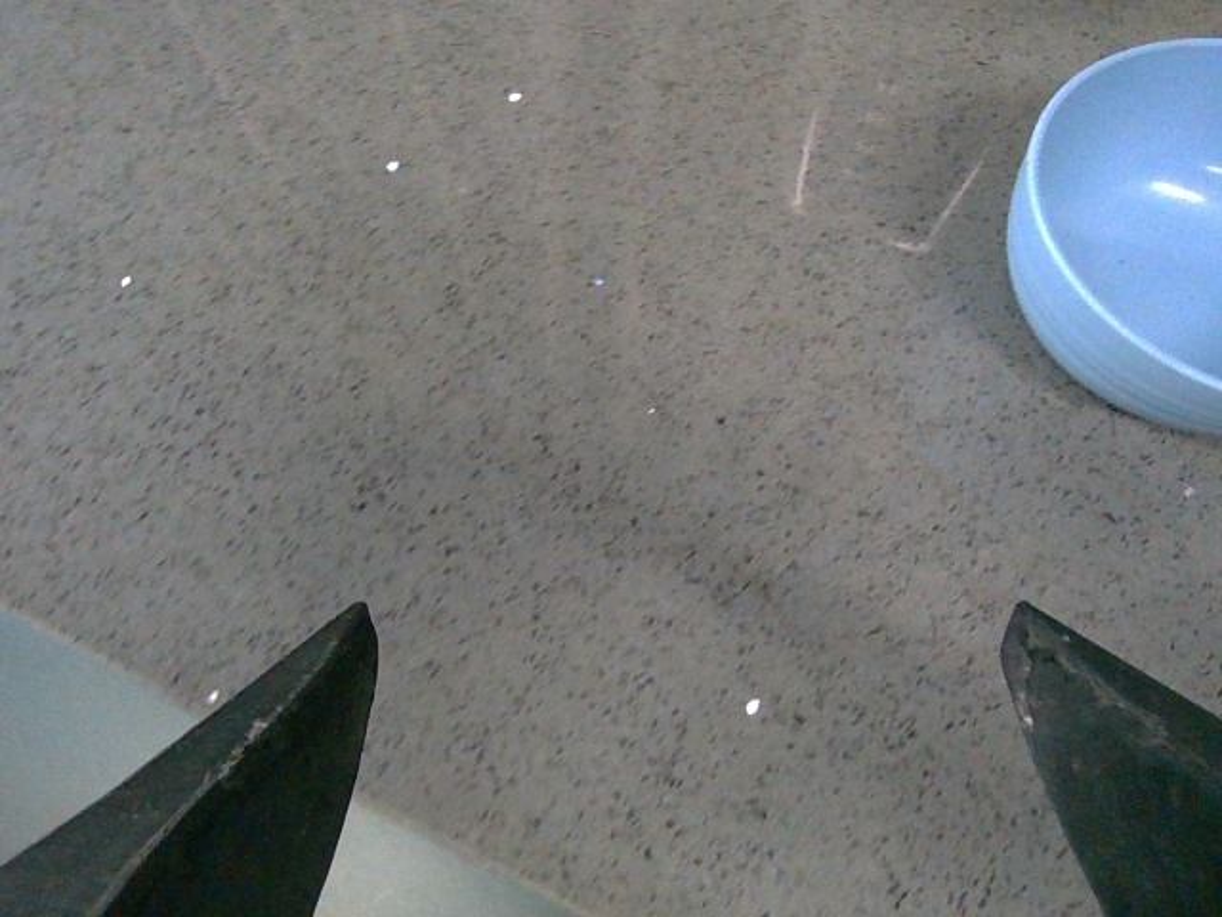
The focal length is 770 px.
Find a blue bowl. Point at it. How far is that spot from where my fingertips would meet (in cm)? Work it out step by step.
Where the fingertips would meet: pixel (677, 630), depth ≈ 10.2 cm
Blue bowl: pixel (1117, 191), depth ≈ 28.3 cm
Forward = object depth - fingertip depth = 28.3 - 10.2 = 18.1 cm
Right of the fingertips ≈ 18.1 cm
Down from the fingertips ≈ -12.6 cm
Total distance = √(forward² + right² + down²) = √(18.1² + 18.1² + (-12.6)²) = 28.5 cm
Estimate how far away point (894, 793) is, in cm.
20.7
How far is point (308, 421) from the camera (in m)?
0.255
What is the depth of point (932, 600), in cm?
22.8
